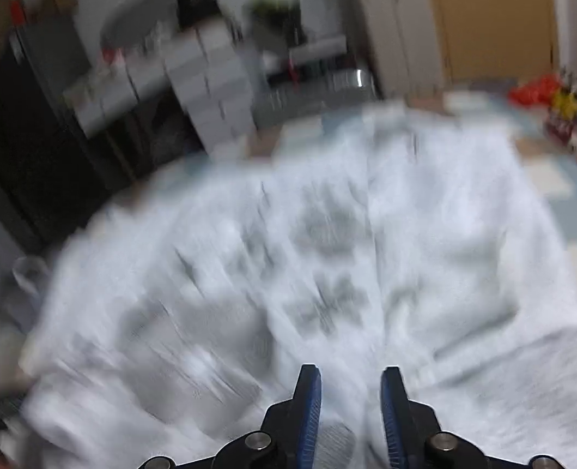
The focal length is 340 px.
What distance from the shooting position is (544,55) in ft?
4.499

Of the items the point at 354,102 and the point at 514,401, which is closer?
the point at 514,401

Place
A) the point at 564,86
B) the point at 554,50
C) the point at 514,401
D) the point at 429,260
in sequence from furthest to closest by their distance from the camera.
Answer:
the point at 554,50 > the point at 564,86 > the point at 429,260 > the point at 514,401

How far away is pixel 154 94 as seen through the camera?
1.456 metres

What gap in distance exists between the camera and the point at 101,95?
1343mm

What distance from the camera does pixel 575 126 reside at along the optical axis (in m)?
0.911

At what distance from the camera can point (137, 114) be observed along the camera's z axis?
67.70 inches

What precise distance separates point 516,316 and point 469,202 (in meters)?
0.102

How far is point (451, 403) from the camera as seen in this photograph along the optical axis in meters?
0.123

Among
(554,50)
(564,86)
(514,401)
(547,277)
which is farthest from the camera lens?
(554,50)

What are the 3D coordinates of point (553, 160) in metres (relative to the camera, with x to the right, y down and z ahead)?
(0.256, -0.087, 0.253)

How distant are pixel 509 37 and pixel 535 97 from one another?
0.526 meters

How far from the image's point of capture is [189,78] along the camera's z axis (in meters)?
1.330

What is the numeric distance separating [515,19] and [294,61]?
1.358m

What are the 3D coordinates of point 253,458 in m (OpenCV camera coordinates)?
(-0.010, 0.051, 0.065)

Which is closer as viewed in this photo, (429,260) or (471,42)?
(429,260)

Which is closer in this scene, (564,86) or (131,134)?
(564,86)

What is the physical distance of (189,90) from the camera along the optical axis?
53.84 inches

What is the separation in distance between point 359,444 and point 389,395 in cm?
4.7

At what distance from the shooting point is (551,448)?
84 mm

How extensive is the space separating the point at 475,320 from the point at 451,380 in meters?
0.033

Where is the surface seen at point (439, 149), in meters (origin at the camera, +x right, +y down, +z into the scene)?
(0.129, -0.078, 0.267)

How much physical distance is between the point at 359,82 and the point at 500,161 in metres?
0.983
